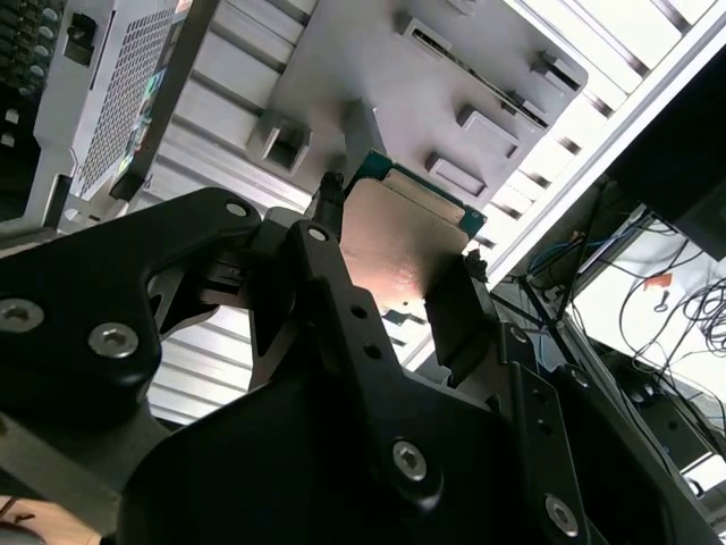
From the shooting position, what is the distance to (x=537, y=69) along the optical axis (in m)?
0.35

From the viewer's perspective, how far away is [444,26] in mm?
338

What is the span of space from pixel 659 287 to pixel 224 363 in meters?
1.49

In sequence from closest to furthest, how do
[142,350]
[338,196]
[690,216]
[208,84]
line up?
[142,350], [338,196], [208,84], [690,216]

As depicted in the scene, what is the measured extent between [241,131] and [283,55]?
71 mm

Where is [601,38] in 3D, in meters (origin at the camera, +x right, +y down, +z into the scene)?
(0.194, -0.187, 0.358)

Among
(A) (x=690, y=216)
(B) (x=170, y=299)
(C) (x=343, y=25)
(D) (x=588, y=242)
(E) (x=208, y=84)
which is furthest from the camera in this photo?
(D) (x=588, y=242)

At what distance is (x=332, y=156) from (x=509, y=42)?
16.7 cm

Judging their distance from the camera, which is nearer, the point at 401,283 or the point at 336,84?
the point at 401,283

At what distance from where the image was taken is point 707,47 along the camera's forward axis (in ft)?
1.21

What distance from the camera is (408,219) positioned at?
141mm

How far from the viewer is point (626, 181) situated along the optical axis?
1199mm

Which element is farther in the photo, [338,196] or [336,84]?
[336,84]

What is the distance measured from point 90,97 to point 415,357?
0.44 m

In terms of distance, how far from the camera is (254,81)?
1.171 feet

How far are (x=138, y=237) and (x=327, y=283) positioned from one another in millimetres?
36

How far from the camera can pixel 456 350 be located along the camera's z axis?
13.1cm

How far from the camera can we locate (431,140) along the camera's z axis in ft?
1.28

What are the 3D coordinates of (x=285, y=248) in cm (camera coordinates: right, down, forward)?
(-1.8, -0.5, 10.8)

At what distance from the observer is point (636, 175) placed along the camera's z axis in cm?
117.6

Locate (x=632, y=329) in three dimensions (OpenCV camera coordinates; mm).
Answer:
(967, 212, 1591)

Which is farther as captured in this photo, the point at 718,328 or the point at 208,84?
the point at 718,328
